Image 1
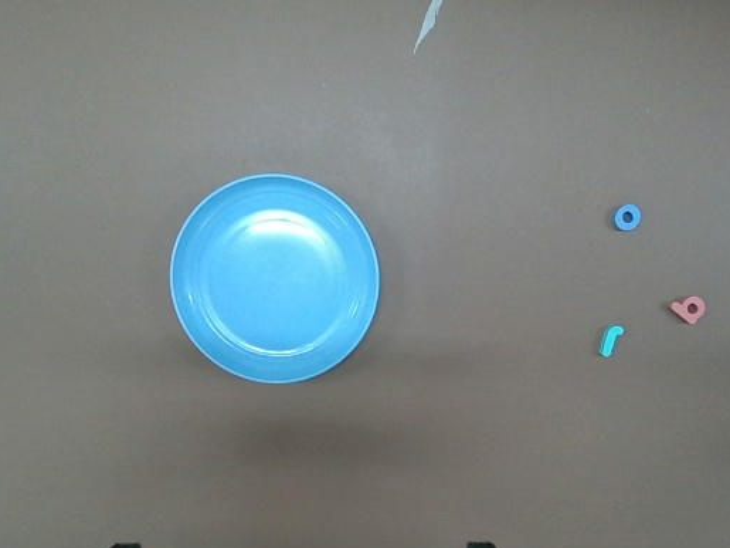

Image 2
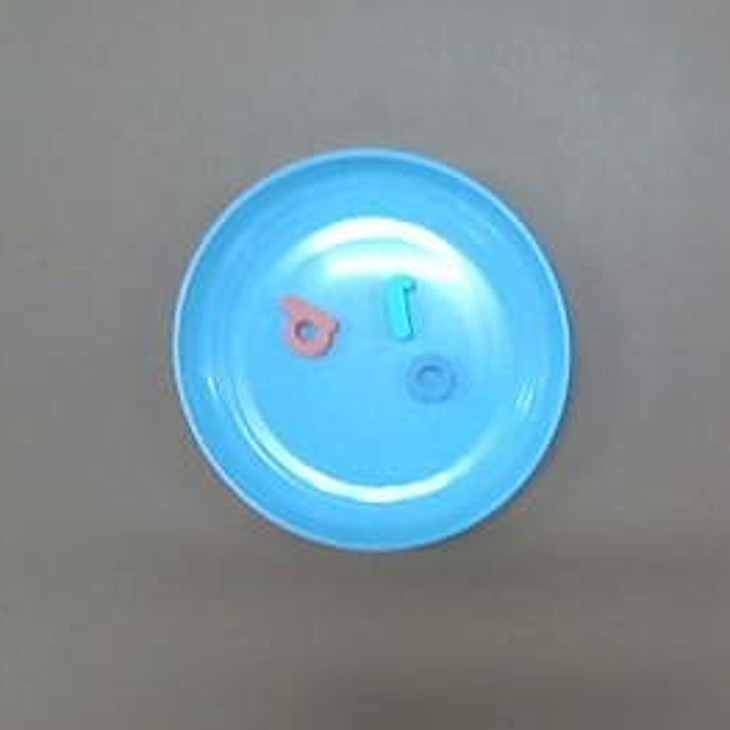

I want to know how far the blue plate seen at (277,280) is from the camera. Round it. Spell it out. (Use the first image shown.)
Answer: Fifty-three centimetres.
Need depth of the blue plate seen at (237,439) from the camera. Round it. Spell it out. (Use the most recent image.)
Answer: Fifty-five centimetres.
